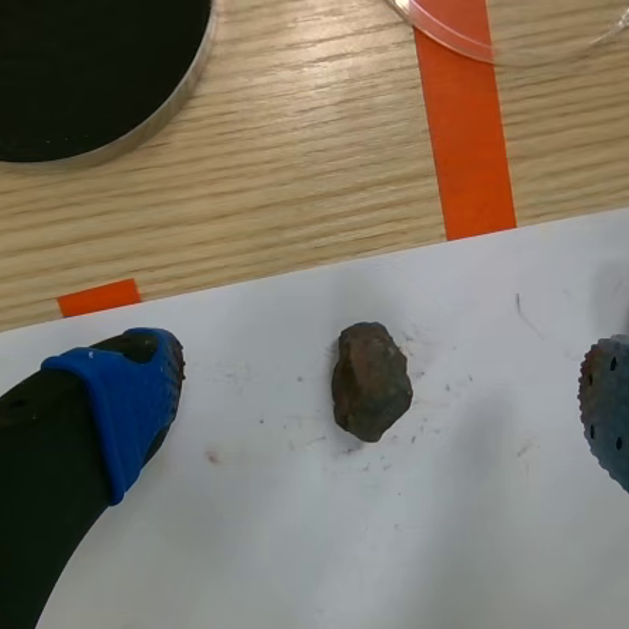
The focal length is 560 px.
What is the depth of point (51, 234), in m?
0.135
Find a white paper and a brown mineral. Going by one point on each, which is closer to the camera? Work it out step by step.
White paper: pixel (428, 564), depth ≈ 16.0 cm
Brown mineral: pixel (371, 381), depth ≈ 12.9 cm
Compare the depths: 12.9 < 16.0
Closer to the camera: brown mineral
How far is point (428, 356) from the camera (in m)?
0.152
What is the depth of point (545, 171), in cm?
15.0
